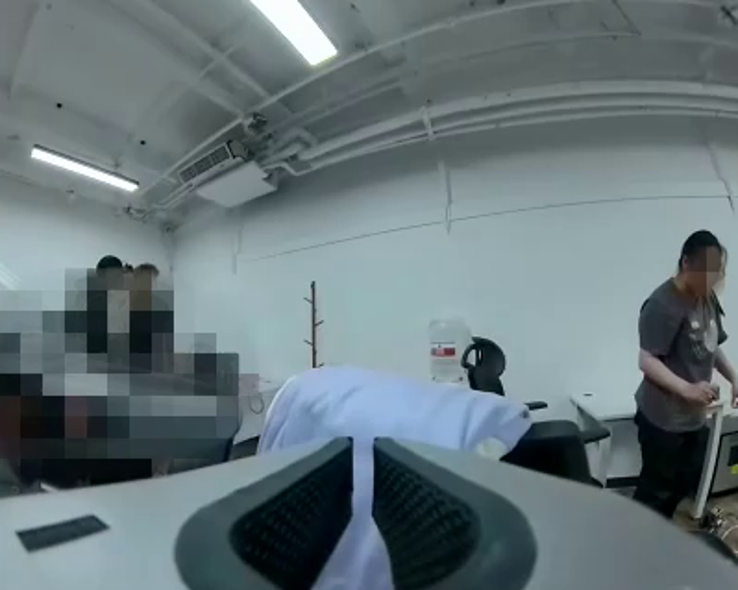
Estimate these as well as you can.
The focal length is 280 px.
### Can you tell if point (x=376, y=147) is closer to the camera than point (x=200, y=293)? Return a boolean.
true

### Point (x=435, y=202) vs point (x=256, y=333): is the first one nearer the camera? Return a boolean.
true

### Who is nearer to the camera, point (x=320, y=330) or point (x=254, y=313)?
point (x=320, y=330)

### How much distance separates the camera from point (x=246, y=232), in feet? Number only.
10.6

